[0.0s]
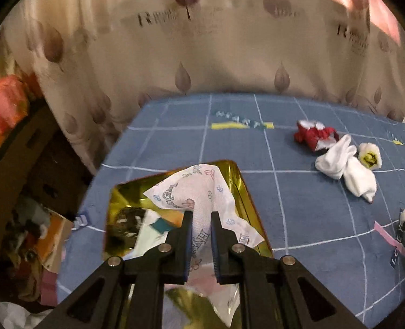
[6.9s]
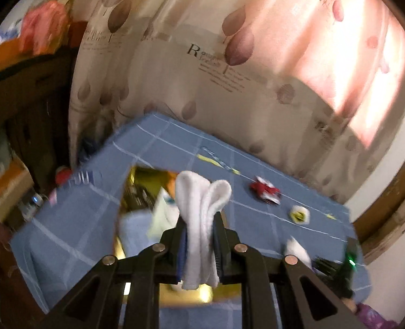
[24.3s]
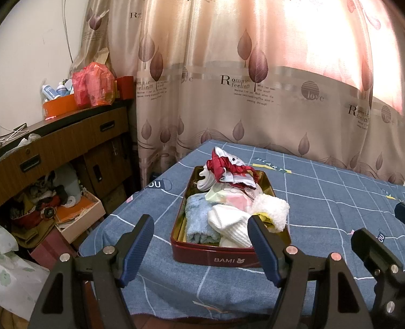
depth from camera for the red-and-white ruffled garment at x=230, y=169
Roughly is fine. 0.29 metres
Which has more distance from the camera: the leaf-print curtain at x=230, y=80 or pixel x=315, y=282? the leaf-print curtain at x=230, y=80
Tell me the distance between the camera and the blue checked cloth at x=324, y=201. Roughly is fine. 0.35 metres
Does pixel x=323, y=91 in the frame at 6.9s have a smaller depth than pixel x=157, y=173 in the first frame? nope
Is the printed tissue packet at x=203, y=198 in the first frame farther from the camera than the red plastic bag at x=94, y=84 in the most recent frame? nope
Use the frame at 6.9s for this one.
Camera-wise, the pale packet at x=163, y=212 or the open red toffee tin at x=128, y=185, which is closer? the pale packet
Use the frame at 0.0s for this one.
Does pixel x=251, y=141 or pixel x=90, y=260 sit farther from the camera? pixel x=251, y=141
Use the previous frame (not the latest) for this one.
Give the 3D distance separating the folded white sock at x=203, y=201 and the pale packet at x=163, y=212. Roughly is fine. 0.12 metres
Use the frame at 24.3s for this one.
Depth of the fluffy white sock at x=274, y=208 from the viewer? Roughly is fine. 0.22 metres
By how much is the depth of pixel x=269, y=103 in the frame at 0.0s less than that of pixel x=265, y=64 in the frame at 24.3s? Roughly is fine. 0.10 metres
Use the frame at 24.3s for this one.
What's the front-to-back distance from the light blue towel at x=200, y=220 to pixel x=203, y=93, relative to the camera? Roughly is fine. 0.40 metres
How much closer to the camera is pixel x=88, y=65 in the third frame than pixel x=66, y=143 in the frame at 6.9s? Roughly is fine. 0.14 metres
